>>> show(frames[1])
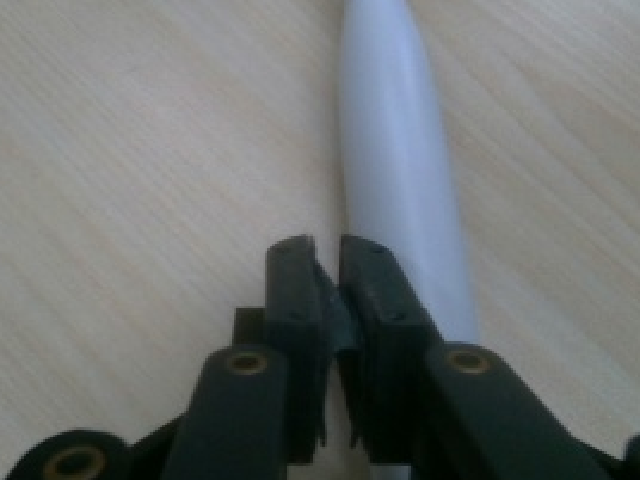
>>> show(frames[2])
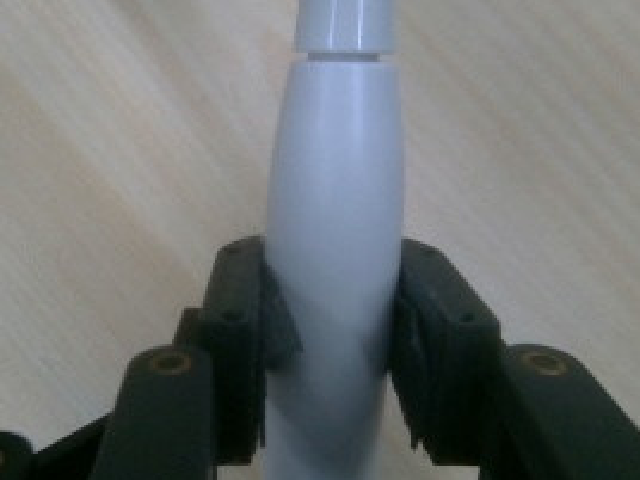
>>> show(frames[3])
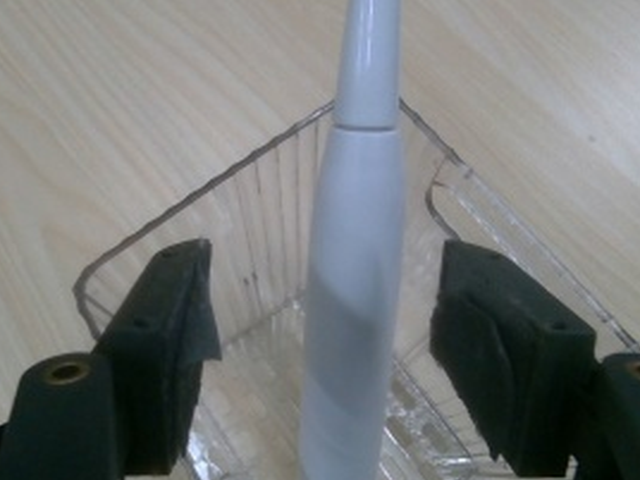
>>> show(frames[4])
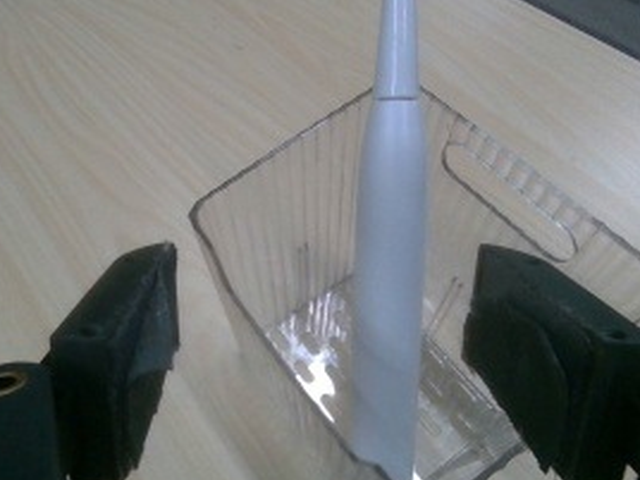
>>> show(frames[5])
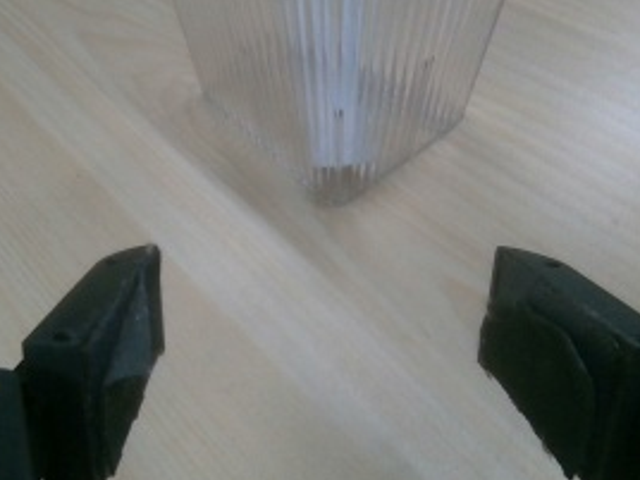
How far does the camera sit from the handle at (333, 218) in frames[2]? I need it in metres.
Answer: 0.083 meters.
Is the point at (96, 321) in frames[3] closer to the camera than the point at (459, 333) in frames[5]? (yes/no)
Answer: Yes.
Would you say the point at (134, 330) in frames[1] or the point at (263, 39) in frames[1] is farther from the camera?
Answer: The point at (263, 39) in frames[1].
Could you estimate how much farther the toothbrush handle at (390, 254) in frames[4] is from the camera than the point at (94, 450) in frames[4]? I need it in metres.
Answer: 0.101 meters.
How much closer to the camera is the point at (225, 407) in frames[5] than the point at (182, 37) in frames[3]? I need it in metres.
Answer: 0.114 meters.
